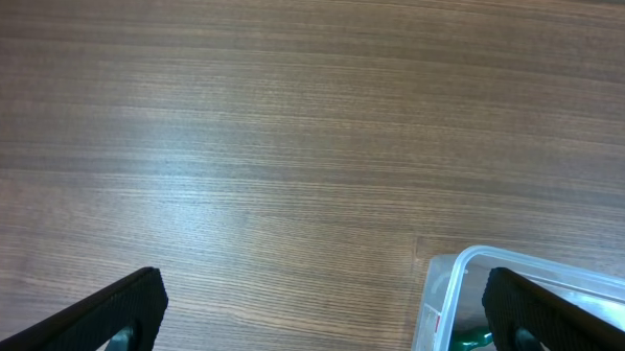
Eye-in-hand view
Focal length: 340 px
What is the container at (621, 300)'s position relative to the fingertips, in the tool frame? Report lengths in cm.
right 27.2, down 17.8 and forward 15.4
